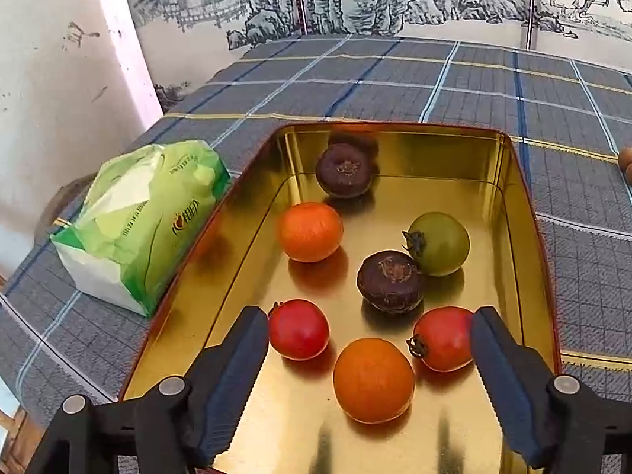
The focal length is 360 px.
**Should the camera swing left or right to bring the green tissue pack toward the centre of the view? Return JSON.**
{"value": "left"}

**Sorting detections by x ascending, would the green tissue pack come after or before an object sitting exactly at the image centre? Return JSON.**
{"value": "before"}

